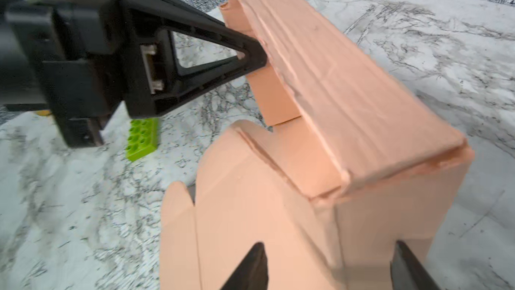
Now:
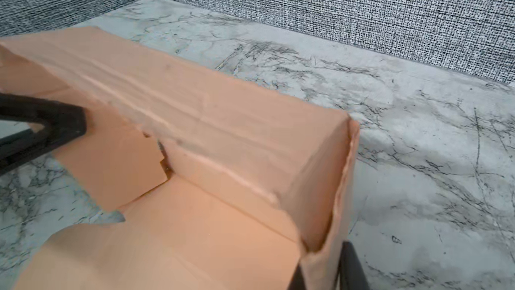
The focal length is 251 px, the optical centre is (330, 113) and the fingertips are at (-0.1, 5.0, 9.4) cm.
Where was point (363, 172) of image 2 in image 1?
[501, 162]
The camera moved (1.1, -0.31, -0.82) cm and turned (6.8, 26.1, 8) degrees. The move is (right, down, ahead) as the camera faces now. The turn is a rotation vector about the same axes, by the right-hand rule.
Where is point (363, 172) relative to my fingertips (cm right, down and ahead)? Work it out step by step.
Same point in image 1: (501, 162)
Lens distortion: small, but non-square pixels can throw off triangulation
Depth ≈ 26.2 cm
Right of the camera ≈ 3.4 cm
Down from the camera ≈ 5.8 cm
From the fingertips = (right, down, depth) - fingertips = (3.4, 5.8, 26.2) - (-0.1, 5.0, 9.4) = (3.5, 0.8, 16.8) cm
Between the fingers? no
